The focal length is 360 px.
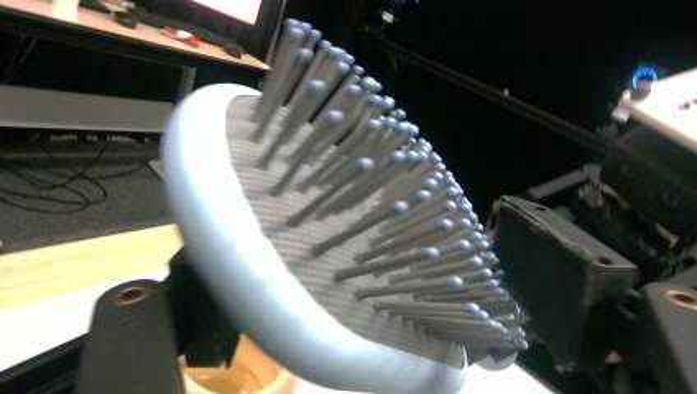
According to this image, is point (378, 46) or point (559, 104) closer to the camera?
point (559, 104)

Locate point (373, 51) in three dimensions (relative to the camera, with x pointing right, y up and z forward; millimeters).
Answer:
(103, 595, 1453)

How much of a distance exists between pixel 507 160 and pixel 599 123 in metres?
0.274

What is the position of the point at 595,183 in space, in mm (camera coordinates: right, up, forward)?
(124, 7, 178)

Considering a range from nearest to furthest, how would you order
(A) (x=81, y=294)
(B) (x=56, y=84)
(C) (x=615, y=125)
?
(A) (x=81, y=294)
(C) (x=615, y=125)
(B) (x=56, y=84)

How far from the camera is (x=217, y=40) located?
1430 mm

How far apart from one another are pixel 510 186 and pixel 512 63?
40.9cm

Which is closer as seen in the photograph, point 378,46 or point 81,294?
point 81,294

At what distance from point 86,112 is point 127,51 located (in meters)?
0.696

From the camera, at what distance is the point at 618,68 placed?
3.362 ft

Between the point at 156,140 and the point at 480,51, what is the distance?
177.1cm

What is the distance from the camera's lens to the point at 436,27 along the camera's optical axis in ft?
4.289

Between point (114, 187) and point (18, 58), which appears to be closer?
point (18, 58)

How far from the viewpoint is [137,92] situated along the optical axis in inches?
60.91

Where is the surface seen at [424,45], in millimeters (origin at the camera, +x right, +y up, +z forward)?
(286, 572, 1335)

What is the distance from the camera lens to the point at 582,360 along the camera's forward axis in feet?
0.407

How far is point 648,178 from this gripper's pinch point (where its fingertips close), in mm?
115

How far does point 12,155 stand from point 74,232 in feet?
1.804

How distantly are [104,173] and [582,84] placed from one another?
193.2 cm

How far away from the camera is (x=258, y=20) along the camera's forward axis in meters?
1.627

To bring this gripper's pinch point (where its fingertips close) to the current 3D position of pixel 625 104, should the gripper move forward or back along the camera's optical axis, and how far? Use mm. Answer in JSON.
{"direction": "forward", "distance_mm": 23}

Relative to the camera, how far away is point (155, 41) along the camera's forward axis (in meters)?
0.995

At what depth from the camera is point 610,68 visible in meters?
1.034

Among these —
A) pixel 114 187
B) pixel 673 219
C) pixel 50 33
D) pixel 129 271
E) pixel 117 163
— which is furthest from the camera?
pixel 117 163

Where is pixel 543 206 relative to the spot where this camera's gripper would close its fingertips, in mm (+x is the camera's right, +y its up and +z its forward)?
(84, 3, 57)

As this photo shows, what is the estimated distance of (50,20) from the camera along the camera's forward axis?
0.771 m

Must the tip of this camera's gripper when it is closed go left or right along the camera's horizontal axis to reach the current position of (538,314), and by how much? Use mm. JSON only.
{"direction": "right", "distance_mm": 68}
